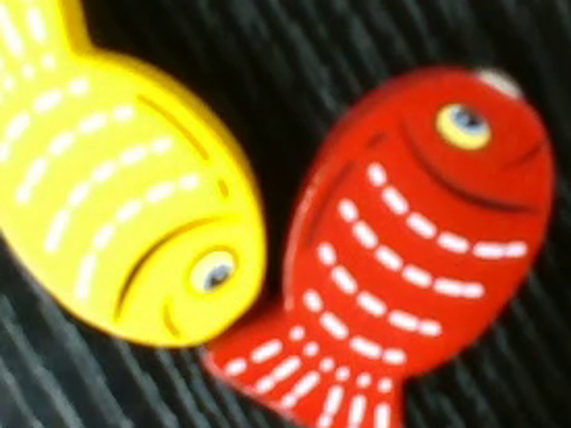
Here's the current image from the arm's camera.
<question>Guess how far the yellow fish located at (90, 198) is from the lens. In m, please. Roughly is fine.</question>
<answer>0.12m</answer>
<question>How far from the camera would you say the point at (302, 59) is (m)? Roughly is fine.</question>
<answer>0.13m</answer>
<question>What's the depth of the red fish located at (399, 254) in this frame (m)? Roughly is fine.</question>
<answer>0.13m</answer>
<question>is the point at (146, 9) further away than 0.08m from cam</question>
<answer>yes</answer>
